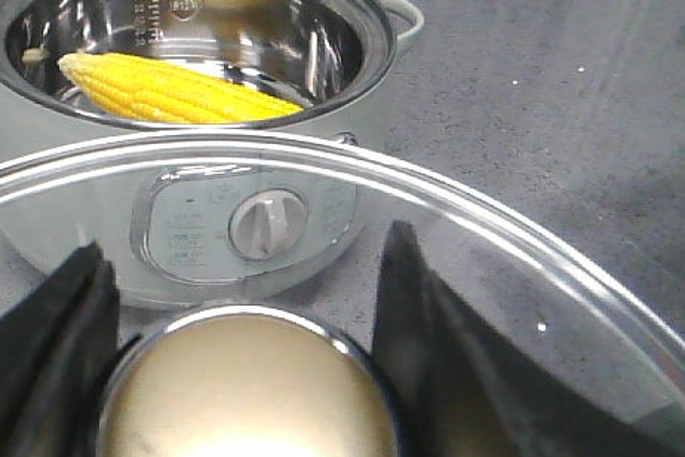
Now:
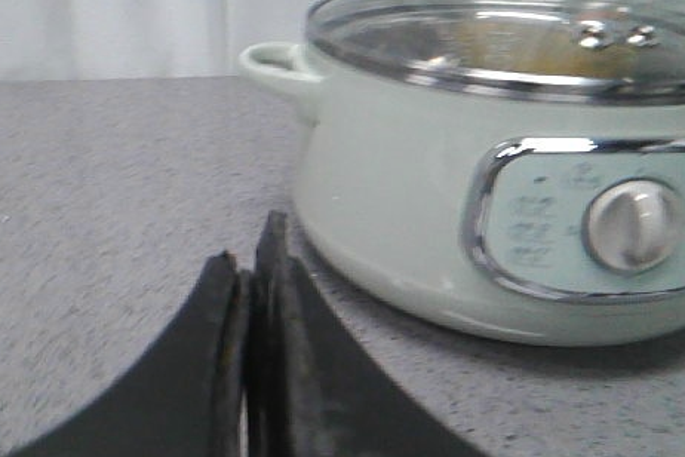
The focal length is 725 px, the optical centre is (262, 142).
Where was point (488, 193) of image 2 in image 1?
[149, 215]
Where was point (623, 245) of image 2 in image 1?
[258, 242]
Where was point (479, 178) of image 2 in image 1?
[140, 204]
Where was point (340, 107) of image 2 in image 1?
[8, 128]
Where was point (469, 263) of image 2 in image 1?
[140, 267]
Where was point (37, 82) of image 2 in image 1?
out of view
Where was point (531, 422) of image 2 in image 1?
hidden
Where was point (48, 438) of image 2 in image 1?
on the gripper
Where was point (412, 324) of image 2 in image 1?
hidden
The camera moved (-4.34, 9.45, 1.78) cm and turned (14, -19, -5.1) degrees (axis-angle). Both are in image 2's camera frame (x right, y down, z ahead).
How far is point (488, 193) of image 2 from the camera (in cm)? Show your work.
Match in image 1: (149, 215)
Lens distortion: small
With the camera's turn undone = (149, 215) rotated by (-14, 19, 5.1) degrees = (378, 404)
Disparity in y = 404 - 193 = 211 px
Pixels from centre = 404 - 142 = 262 px
Depth = (focal length × move down - pixels from centre × move ahead) / disparity = (725 × 9.45 - 262 × 1.78) / 211 = (6851.25 - 466.36) / 211 = 6384.89 / 211 = 30.3 cm
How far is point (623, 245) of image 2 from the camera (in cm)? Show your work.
Match in image 1: (258, 242)
Lens distortion: small
With the camera's turn undone = (258, 242) rotated by (-14, 19, 5.1) degrees = (498, 456)
Disparity in y = 456 - 245 = 211 px
Pixels from centre = 456 - 142 = 314 px
Depth = (focal length × move down - pixels from centre × move ahead) / disparity = (725 × 9.45 - 314 × 1.78) / 211 = (6851.25 - 558.92) / 211 = 6292.33 / 211 = 29.8 cm
